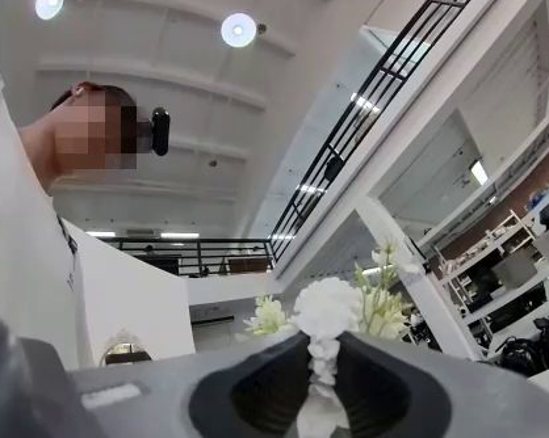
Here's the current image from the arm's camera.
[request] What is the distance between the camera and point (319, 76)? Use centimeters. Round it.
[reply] 343
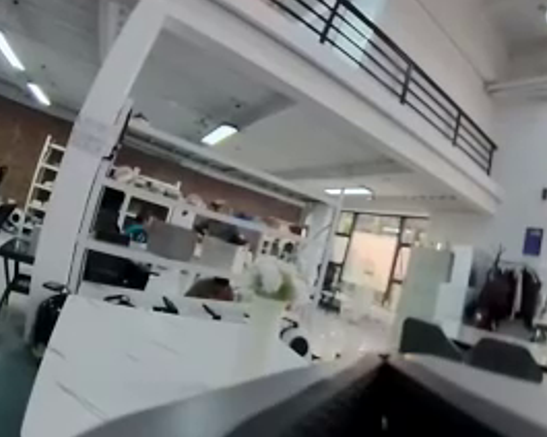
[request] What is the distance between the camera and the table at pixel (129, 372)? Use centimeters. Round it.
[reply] 64
